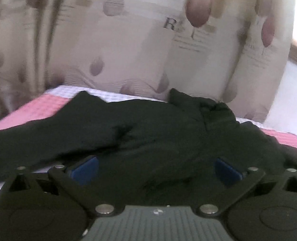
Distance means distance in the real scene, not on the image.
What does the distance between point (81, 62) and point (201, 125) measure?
1.569ft

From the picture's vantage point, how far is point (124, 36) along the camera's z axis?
1.872 ft

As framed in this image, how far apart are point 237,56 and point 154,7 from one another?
346mm

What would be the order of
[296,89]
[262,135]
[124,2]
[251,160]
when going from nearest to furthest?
[251,160] < [262,135] < [124,2] < [296,89]

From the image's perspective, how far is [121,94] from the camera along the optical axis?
654mm

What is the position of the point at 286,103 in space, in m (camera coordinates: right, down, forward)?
(0.622, -0.072, 0.625)

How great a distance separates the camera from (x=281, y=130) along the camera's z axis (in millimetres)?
677

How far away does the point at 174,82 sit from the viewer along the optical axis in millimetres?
605

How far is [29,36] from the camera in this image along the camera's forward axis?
1.583ft

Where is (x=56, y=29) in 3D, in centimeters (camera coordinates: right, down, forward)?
(-31.7, -30.6, 48.9)

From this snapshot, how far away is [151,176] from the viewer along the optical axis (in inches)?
10.35

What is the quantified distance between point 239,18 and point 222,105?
1.070 feet

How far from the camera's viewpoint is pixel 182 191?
0.799ft

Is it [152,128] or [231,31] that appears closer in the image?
[152,128]

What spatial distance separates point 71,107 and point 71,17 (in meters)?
0.355

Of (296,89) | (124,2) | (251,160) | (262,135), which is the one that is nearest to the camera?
(251,160)

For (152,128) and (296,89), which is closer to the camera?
(152,128)

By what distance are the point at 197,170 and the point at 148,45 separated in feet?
1.488

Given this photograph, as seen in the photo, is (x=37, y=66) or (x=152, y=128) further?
(x=37, y=66)

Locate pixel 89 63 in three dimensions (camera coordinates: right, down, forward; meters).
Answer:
(-0.221, -0.211, 0.616)

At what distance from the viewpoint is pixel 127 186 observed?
0.775 ft

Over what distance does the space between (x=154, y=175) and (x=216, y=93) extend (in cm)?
47.6

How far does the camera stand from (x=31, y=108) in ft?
1.373
